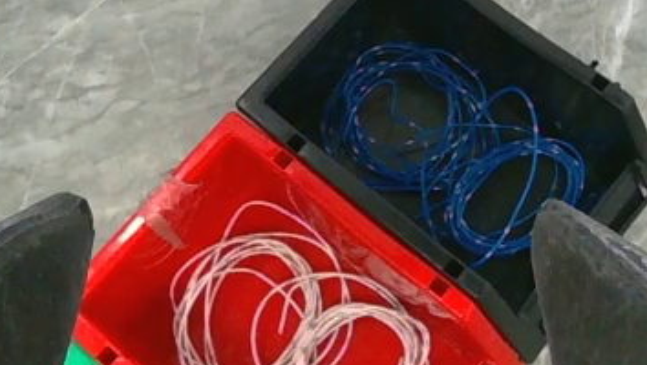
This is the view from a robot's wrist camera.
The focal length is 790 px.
### Give the 3D distance separating point x=218, y=356 and point x=403, y=2. I need it in m.
0.208 meters

### please estimate depth for point x=472, y=79
I need it in m.
0.429 meters

### Determine the distance from point x=360, y=110 to point x=569, y=170. I need it in m.
0.116 meters

### Report the depth value at point x=403, y=2. I need it in m.
0.413 meters

### Distance from point x=472, y=79 to point x=130, y=108? I need it in m.
0.193 meters

### distance from camera to point x=551, y=15? I need it in m.
0.454 meters

### In this photo, does point x=218, y=356 lie less than 0.6 meters from the point the shot was taken from? True or false?
true

